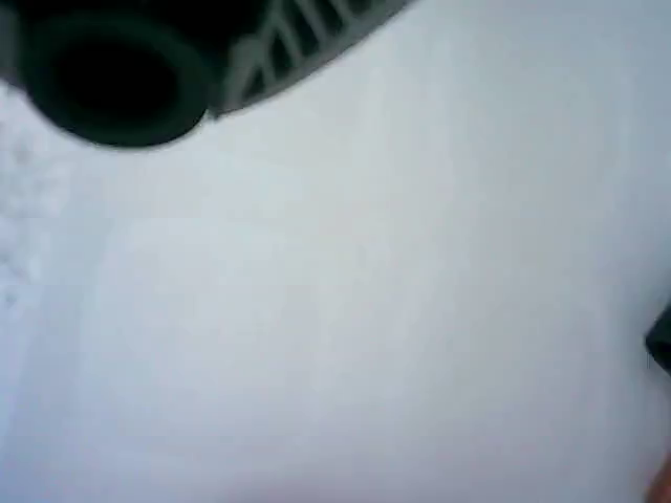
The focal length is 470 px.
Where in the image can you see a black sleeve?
(106, 88)

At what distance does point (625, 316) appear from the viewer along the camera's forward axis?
25.8 centimetres
